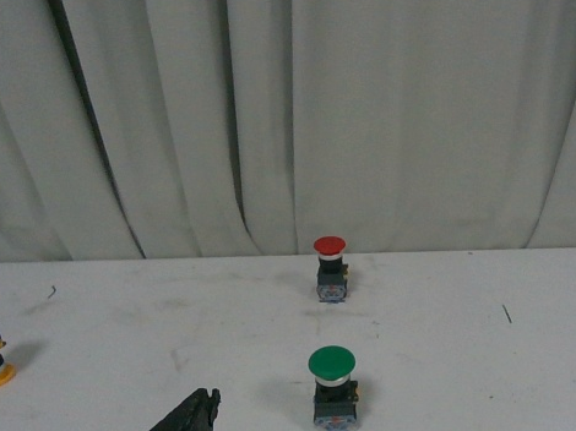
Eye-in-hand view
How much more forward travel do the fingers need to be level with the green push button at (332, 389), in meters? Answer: approx. 0.221 m
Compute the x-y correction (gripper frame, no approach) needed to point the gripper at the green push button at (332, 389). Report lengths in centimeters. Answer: 2.7 cm to the left, then 20.3 cm down
